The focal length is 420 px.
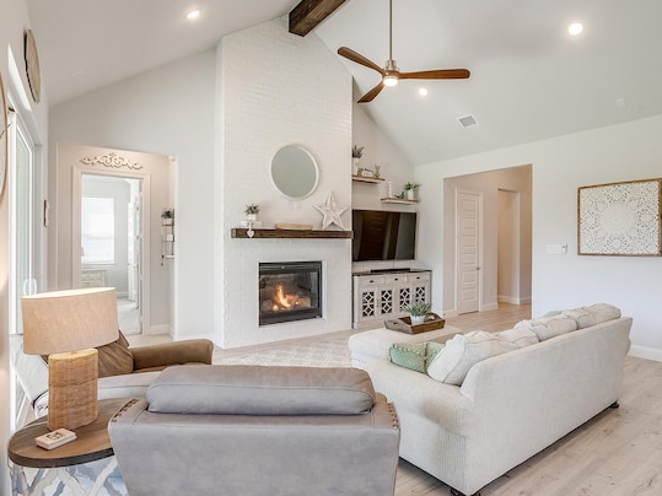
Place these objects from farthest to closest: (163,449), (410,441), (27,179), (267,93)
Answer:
(267,93), (27,179), (410,441), (163,449)

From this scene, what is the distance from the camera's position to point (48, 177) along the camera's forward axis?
14.5ft

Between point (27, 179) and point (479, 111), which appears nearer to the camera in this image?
point (27, 179)

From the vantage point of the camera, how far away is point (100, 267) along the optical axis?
27.1ft

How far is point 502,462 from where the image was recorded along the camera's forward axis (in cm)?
214

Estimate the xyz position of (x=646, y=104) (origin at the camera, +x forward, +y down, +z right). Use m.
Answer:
(4.31, -1.53, 3.38)

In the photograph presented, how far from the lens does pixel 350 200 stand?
19.7 ft

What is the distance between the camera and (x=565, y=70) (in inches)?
172

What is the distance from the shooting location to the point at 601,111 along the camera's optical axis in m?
4.62

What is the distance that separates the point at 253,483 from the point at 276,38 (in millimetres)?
5298

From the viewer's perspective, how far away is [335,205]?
5.78m

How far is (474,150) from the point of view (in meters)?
6.20

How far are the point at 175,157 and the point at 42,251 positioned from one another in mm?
1868

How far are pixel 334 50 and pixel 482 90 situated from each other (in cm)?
210

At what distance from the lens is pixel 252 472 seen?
1.26 meters

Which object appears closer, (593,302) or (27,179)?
(27,179)

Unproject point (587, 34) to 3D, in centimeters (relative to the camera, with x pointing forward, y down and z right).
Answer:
(390, -206, 248)

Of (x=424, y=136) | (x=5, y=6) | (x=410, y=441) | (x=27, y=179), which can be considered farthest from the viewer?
(x=424, y=136)

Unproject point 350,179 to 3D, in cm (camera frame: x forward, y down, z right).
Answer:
(598, -98, 29)

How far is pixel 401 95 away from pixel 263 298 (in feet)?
11.2

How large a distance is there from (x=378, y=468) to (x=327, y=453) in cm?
16

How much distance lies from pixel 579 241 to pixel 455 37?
2.87 meters

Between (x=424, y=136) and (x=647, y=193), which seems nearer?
(x=647, y=193)
